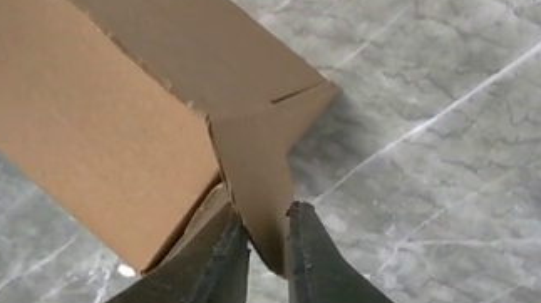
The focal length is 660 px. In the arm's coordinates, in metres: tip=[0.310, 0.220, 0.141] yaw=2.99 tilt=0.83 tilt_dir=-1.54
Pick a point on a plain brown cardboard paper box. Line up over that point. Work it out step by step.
Plain brown cardboard paper box: at (133, 91)
Where the gripper would land: (342, 161)
Error right in the image ≈ -0.042 m
Error up in the image ≈ 0.029 m
Image right, in the arm's axes = (cos(yaw), sin(yaw)) = (cos(2.99), sin(2.99)) = (-0.989, 0.151)
Image up, in the arm's axes = (-sin(yaw), cos(yaw)) = (-0.151, -0.989)
Move = error right · image right + error up · image up = -0.042 · (-0.989, 0.151) + 0.029 · (-0.151, -0.989) = (0.037, -0.035) m
Goal = tip + move = (0.310, 0.220) + (0.037, -0.035) = (0.347, 0.185) m
Length of the move = √(0.037² + (-0.035)²) = 0.051 m
Lined up before the move (within 0.02 m)? 0.051 ≥ 0.02, so no
